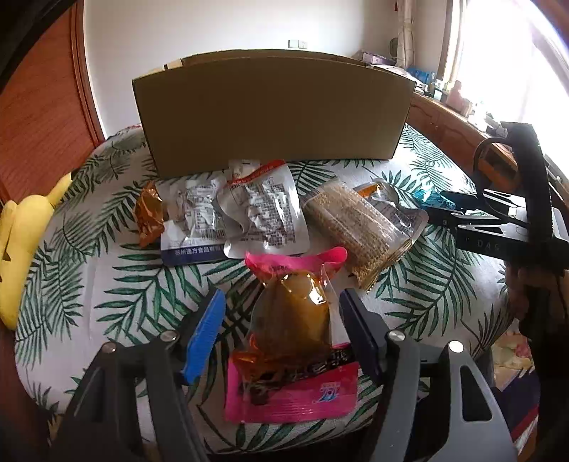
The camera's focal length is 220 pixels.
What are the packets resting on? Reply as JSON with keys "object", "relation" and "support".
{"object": "packets", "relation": "on", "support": "table"}
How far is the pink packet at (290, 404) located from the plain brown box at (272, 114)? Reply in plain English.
Estimated: 22.6 cm.
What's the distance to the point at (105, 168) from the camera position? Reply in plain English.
Close to 23.9 cm.
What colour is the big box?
Brown
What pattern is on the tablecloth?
It has a pattern of green fern-like or palm-like leaves on a white background.
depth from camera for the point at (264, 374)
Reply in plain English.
I'd estimate 9.3 cm.
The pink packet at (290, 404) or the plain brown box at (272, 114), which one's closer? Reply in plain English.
Should be the pink packet.
